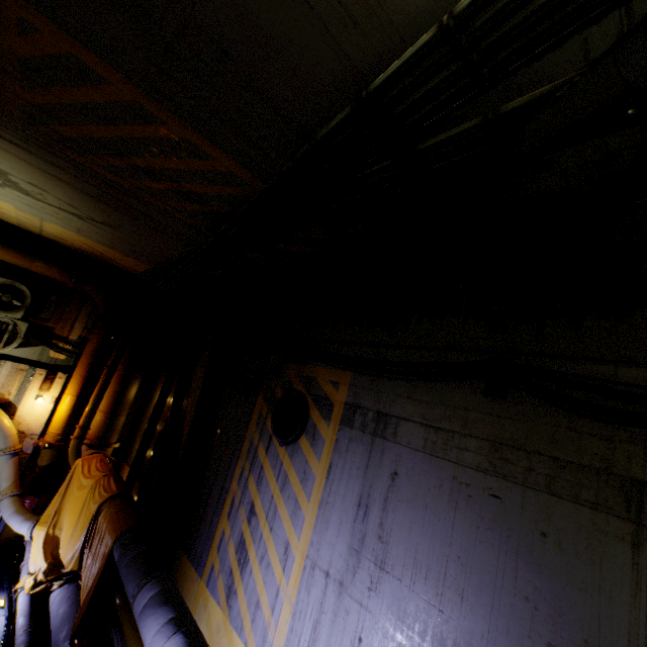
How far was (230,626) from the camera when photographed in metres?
4.38

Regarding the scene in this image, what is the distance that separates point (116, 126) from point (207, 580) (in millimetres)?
6259

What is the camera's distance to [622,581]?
2133 millimetres

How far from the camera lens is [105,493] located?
618 centimetres

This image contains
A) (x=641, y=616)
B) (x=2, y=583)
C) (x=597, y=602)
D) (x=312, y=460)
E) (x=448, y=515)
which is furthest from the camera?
(x=2, y=583)

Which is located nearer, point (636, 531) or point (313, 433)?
point (636, 531)

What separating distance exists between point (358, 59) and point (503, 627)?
13.6 feet

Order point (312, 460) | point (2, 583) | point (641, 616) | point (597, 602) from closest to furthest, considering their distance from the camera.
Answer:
point (641, 616) → point (597, 602) → point (312, 460) → point (2, 583)

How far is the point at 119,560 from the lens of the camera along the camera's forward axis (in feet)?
15.3

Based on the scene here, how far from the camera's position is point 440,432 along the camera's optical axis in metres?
3.32

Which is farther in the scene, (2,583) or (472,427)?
(2,583)

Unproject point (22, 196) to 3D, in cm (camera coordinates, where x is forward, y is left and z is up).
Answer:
(584, 543, 229)

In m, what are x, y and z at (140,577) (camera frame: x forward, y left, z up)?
(4.21, 2.39, -3.31)

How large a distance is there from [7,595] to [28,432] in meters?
3.32

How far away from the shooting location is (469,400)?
10.6ft

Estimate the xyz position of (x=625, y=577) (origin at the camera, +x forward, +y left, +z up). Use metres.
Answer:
(2.13, -1.99, -1.67)

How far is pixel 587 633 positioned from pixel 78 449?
9643mm

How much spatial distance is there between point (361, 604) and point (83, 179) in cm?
629

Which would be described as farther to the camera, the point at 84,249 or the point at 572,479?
the point at 84,249

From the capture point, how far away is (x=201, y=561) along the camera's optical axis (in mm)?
5316

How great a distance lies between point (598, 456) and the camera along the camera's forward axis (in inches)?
95.4

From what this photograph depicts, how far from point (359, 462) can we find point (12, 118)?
18.2 feet

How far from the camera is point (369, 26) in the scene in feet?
5.99
